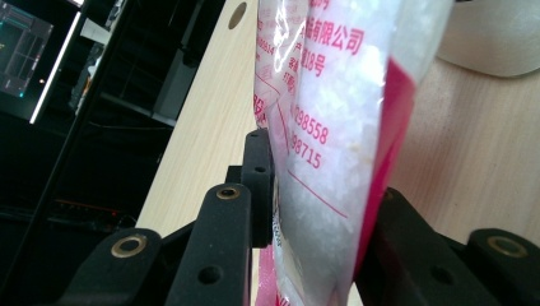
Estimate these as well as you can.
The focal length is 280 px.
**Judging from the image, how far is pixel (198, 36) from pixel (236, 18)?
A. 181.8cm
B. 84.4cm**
B

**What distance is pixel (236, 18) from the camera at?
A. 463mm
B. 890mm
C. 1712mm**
A

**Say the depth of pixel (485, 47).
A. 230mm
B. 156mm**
B

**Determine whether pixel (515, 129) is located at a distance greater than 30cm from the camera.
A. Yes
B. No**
B

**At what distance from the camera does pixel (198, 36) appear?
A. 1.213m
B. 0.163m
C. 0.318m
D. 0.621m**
A

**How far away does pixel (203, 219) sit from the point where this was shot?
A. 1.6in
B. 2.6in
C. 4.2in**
B

